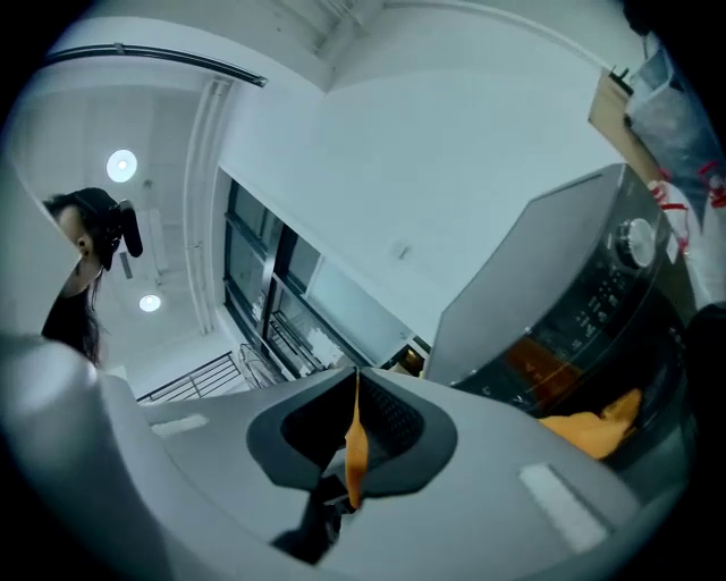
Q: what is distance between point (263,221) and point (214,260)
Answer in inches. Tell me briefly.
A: The real-world distance between point (263,221) and point (214,260) is approximately 76 inches.
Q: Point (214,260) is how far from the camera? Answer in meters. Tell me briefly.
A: The distance between the lens and point (214,260) is 3.10 meters.
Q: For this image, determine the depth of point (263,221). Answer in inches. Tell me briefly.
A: Point (263,221) lies at roughly 91 inches from the camera.
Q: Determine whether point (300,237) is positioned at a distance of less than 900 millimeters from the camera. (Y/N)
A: N.
